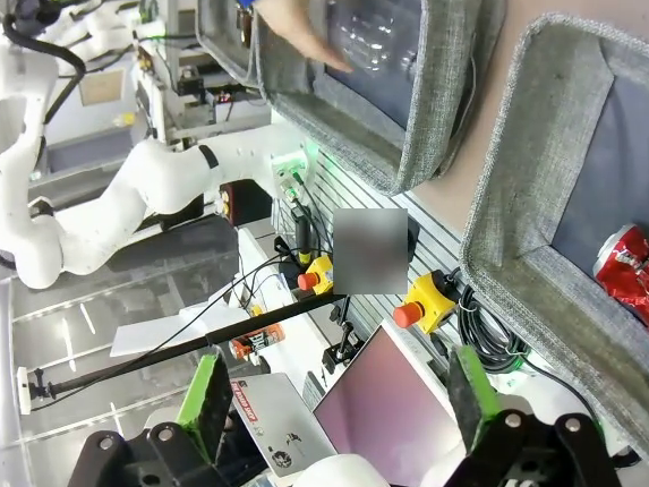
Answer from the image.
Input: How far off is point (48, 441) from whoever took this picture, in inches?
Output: 88.0 inches
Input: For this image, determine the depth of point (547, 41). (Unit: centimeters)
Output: 22.2 centimeters
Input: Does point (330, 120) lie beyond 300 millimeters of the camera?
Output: yes
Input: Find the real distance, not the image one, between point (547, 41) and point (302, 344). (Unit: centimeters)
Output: 93.4 centimeters
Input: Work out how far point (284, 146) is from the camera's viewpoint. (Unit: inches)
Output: 36.5 inches
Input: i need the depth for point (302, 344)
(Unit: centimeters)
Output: 104.2 centimeters
